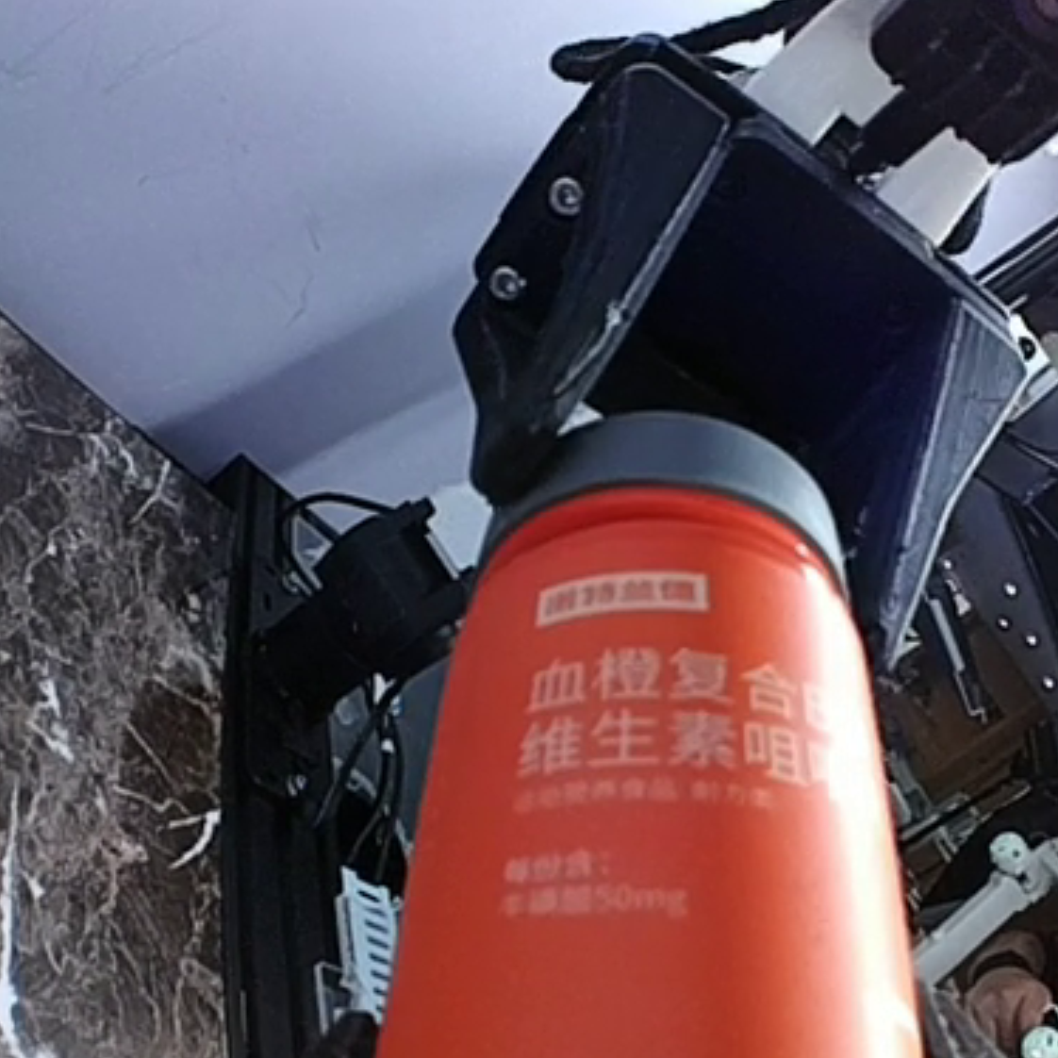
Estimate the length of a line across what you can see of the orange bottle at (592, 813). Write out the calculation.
True size: about 4.6 cm
Opposite edges: (422, 813), (886, 813)
Size in pixels = 886 - 422 = 464 px
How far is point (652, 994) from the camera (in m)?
0.067
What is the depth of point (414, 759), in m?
0.677
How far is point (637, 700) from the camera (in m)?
0.089
